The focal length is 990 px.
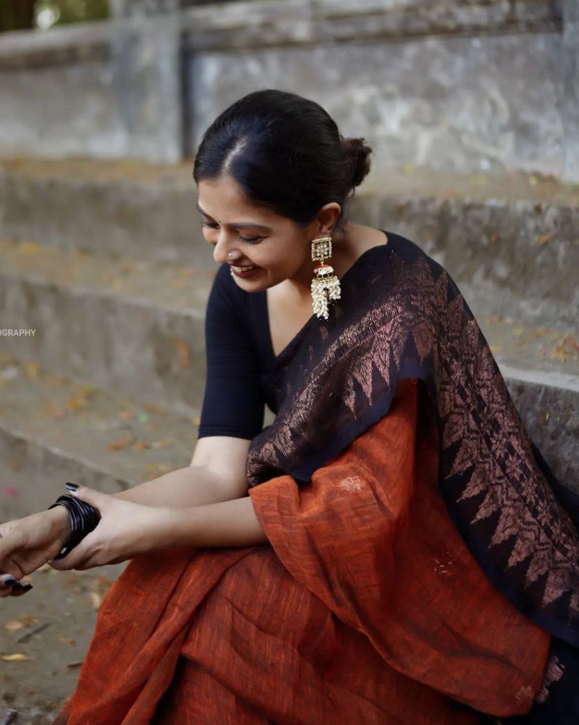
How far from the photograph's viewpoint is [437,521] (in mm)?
2018

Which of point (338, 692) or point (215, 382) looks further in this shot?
point (215, 382)

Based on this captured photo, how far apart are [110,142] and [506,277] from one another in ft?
10.3

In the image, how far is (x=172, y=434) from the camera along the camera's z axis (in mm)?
3500

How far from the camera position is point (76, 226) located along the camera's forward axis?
498 centimetres

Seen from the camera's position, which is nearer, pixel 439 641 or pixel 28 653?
pixel 439 641

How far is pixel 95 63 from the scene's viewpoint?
5.72 metres

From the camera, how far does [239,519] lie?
78.7 inches

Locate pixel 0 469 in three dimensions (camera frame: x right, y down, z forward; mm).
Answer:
(-1100, 407, 3769)

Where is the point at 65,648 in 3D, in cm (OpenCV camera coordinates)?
(-62, 79, 275)

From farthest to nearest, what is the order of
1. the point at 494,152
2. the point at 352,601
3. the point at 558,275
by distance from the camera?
the point at 494,152
the point at 558,275
the point at 352,601

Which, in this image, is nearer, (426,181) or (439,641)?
(439,641)

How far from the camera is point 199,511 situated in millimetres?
1987

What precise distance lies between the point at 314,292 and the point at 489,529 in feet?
2.01

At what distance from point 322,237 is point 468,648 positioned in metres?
0.88

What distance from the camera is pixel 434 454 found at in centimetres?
201

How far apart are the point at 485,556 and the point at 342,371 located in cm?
48

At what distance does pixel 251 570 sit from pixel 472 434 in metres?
0.53

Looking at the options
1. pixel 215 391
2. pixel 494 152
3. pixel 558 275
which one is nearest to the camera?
pixel 215 391

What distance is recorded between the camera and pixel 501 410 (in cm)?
212

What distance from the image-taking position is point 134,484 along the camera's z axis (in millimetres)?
3071

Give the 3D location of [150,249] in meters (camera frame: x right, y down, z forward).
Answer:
(-0.65, -0.52, 4.59)

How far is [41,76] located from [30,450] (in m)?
3.35
